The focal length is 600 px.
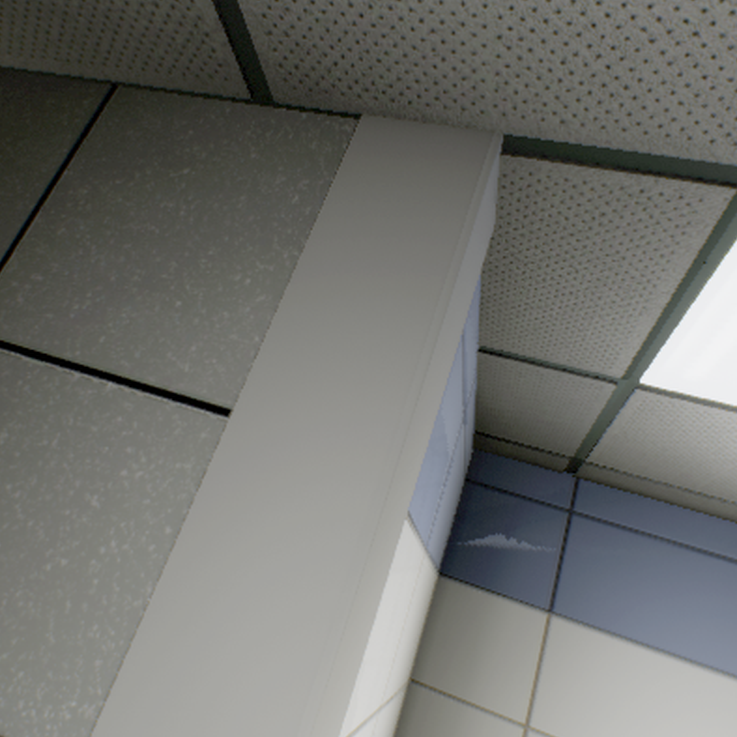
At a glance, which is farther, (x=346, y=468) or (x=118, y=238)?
(x=118, y=238)

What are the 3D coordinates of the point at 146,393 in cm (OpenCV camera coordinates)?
(-41, 4, 110)

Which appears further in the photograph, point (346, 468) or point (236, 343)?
point (236, 343)

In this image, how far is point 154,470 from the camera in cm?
103

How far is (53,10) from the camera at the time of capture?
49.5 inches

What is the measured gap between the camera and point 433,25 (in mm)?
1003

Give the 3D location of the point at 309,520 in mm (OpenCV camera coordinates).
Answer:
(-92, 234, 932)

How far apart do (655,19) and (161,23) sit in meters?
0.92

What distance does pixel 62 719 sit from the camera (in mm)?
900

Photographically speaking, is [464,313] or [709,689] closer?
[464,313]

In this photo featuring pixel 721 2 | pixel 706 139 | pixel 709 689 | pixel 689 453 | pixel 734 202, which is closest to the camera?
pixel 721 2

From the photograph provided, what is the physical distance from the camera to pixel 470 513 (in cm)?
317

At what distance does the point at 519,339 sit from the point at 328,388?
3.61 ft

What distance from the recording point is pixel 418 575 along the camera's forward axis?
6.72 feet

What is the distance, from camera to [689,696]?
273 centimetres

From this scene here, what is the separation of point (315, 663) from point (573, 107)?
101cm

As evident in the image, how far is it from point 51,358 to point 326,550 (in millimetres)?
675

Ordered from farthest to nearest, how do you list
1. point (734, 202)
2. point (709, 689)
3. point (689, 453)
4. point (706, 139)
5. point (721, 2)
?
point (709, 689) → point (689, 453) → point (734, 202) → point (706, 139) → point (721, 2)

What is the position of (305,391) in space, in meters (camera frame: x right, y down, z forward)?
(-0.11, 0.04, 1.02)

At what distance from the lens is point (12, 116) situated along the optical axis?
4.79 feet

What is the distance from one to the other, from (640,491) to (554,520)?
1.45 feet

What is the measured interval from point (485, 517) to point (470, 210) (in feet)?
7.67

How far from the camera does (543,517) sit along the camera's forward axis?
311 cm
